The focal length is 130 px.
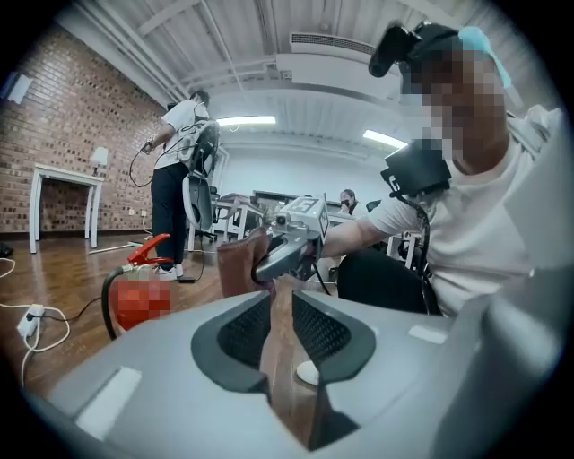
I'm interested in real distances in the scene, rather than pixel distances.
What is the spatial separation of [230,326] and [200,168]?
0.977 metres

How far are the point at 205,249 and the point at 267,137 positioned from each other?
251.3cm

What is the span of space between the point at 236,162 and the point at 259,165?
1.965 feet

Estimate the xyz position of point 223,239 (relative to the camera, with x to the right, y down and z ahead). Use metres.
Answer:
(-1.143, 0.186, 2.283)

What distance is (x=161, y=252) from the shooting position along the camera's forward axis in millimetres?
618

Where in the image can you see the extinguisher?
[138, 301]

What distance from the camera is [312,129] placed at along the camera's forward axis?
2.308m

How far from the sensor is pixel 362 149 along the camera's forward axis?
242.5cm

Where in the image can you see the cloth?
(236, 264)

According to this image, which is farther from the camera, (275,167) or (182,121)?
(275,167)

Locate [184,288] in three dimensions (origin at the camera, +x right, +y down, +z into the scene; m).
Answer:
(-0.634, 0.361, 0.674)

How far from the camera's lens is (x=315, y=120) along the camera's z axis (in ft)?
6.778

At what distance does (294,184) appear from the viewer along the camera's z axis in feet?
9.473

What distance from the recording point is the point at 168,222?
64.7 centimetres

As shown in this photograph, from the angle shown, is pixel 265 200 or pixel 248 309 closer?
pixel 248 309

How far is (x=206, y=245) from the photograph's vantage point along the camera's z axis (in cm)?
181.8

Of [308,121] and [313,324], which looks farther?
[308,121]

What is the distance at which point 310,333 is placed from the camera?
82 millimetres

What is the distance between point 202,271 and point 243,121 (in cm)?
215.7
